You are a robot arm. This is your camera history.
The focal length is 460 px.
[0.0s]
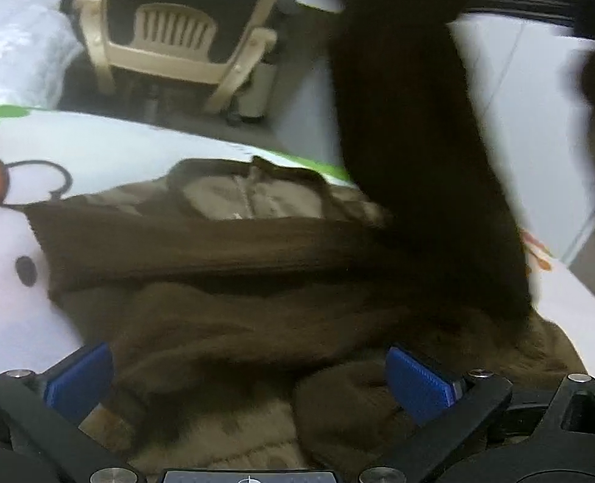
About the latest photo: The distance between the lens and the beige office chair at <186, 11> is 0.95 meters.
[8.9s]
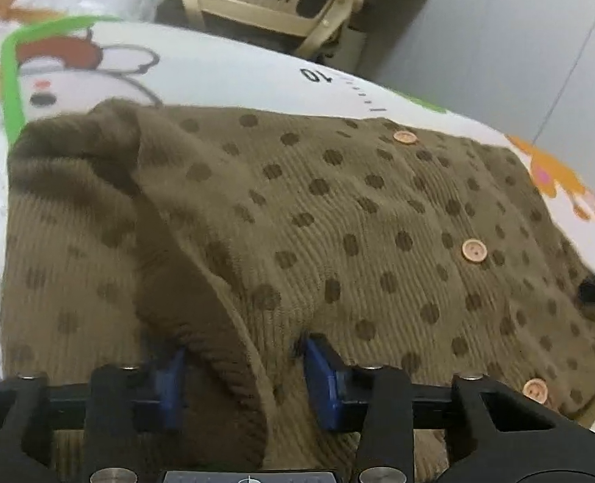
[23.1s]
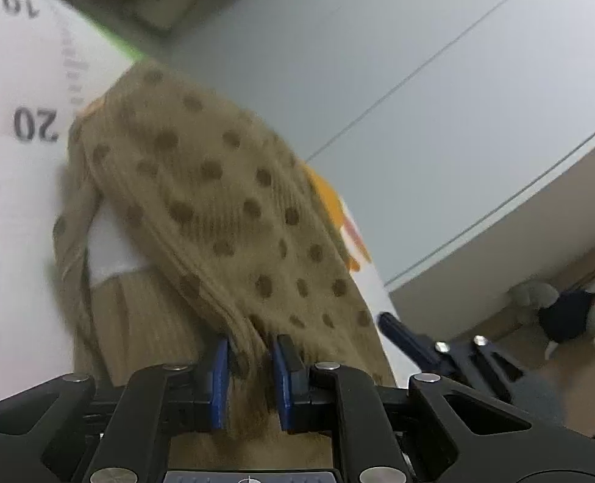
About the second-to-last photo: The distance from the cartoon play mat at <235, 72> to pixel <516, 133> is 0.99 meters.
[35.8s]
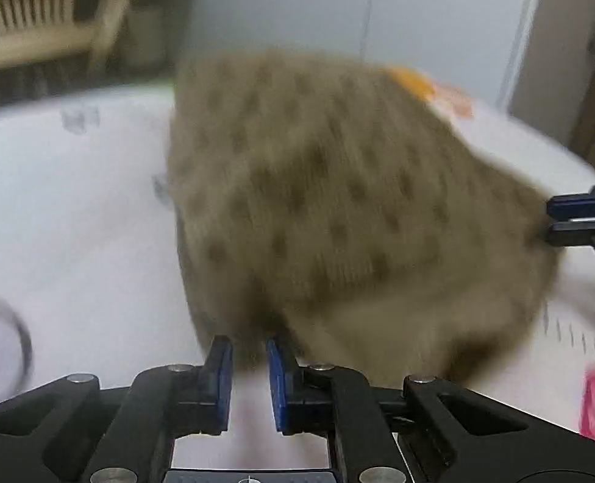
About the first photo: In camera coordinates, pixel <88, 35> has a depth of 0.89 meters.
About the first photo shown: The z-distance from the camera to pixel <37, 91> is 0.50 meters.
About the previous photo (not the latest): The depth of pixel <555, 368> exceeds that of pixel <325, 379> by 0.97 meters.
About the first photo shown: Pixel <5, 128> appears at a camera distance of 0.32 meters.
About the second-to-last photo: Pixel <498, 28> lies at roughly 0.80 meters from the camera.
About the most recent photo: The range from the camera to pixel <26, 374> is 0.18 meters.
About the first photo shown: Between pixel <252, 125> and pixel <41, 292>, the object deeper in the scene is pixel <252, 125>.
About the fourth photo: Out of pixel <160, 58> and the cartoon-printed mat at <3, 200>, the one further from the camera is pixel <160, 58>.
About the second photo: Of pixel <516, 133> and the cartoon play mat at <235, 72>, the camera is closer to the cartoon play mat at <235, 72>.
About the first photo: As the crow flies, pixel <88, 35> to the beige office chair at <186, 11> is 0.24 meters.
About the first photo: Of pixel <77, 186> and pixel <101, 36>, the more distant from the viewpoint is pixel <101, 36>.
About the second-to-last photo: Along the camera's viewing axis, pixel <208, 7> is 1.67 meters out.
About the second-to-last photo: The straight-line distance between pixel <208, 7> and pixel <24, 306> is 1.80 meters.
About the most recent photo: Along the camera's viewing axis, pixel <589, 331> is 0.24 meters out.
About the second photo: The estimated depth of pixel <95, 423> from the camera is 0.07 meters.
